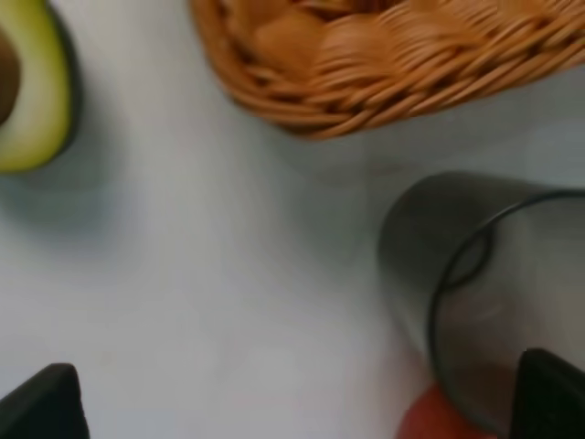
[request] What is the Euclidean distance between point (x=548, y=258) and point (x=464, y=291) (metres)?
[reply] 0.038 m
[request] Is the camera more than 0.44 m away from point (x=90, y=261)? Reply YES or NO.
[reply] NO
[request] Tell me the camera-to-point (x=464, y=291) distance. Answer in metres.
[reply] 0.240 m
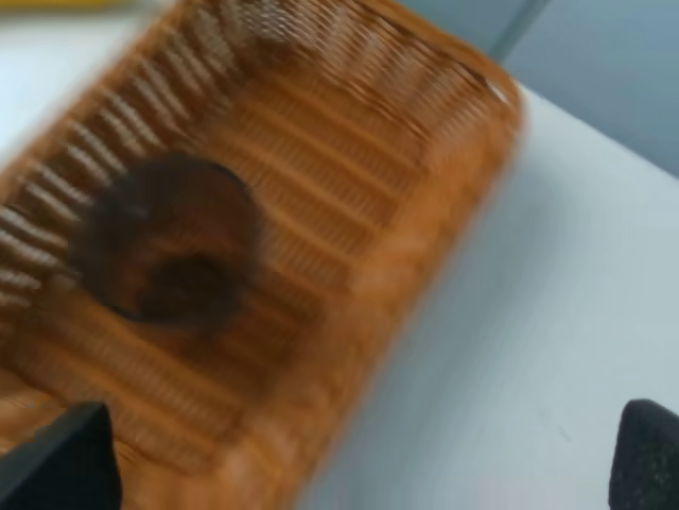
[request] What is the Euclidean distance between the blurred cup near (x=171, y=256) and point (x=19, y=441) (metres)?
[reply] 0.110 m
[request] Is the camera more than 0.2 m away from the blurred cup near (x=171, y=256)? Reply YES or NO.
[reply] YES
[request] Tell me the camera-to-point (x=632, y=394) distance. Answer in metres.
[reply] 0.383 m
